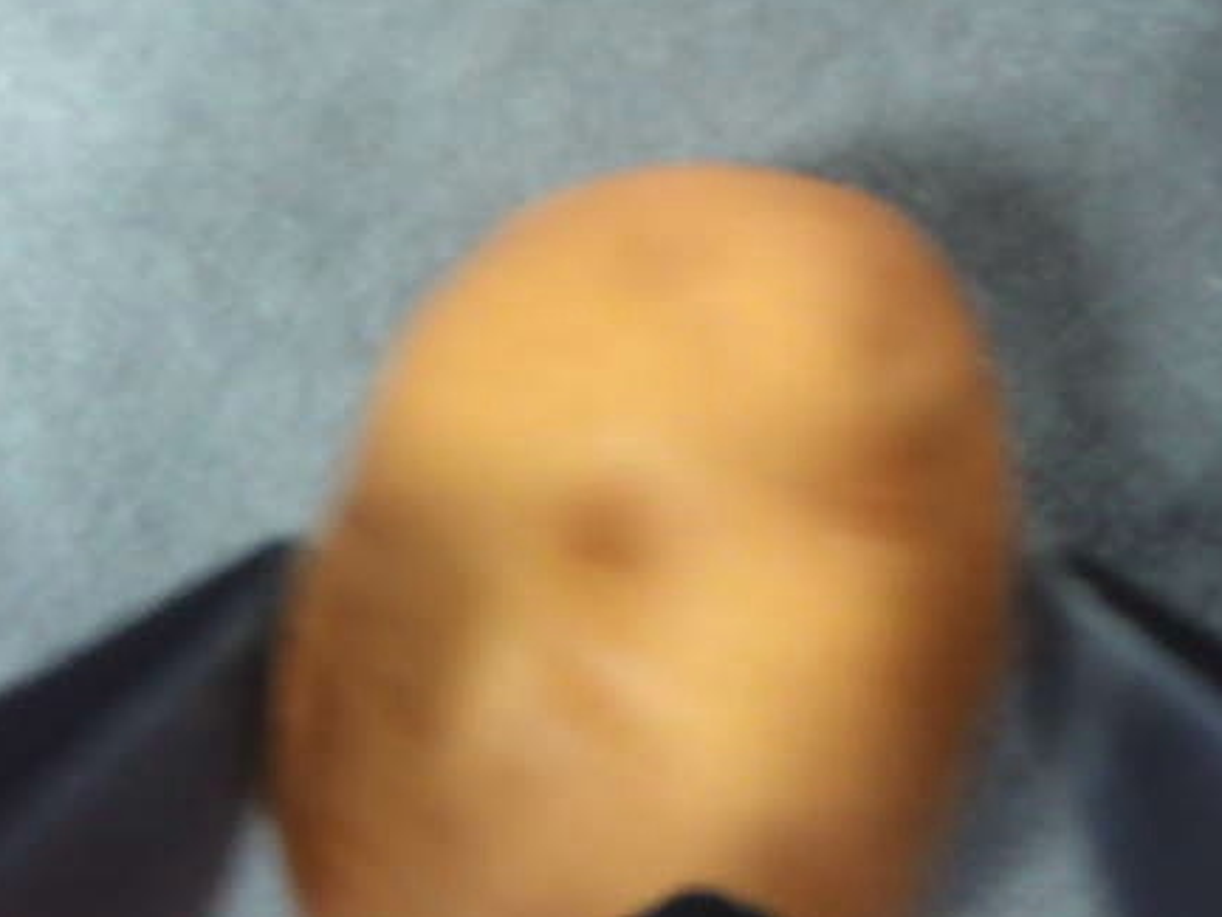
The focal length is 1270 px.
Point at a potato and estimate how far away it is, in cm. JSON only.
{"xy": [644, 613], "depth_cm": 8.6}
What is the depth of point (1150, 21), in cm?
12.9
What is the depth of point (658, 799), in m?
0.08
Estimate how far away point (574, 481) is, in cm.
8.8
